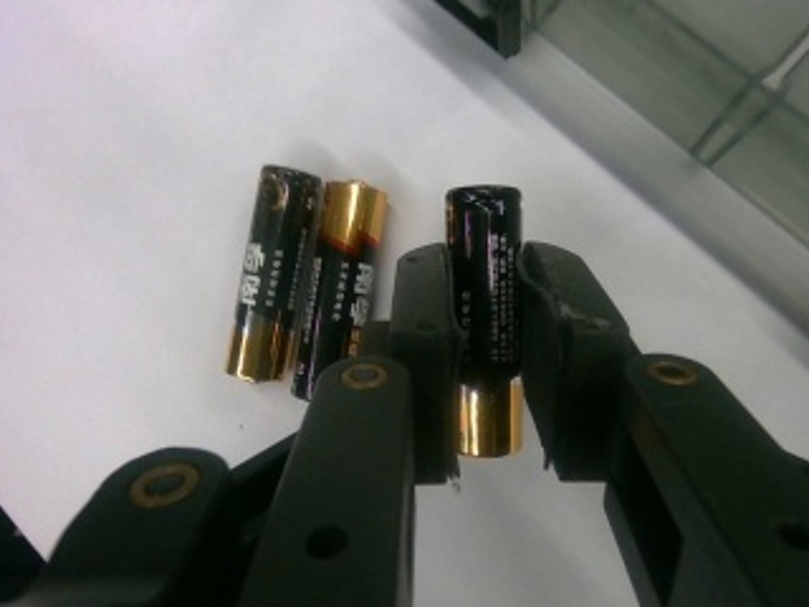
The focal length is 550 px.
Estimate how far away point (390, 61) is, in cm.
13.1
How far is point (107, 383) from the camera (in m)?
0.146
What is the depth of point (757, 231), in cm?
11.6
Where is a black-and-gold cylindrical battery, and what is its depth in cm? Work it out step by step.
Pixel: (289, 188)
Edge pixels: (254, 379), (293, 170)
Span in the image = √((293 − 254)² + (379 − 170)²) = 213 px
Real span ≈ 4.8 cm
Depth = focal length × real span / span in the image = 550 × 4.8 / 213 = 12.4 cm
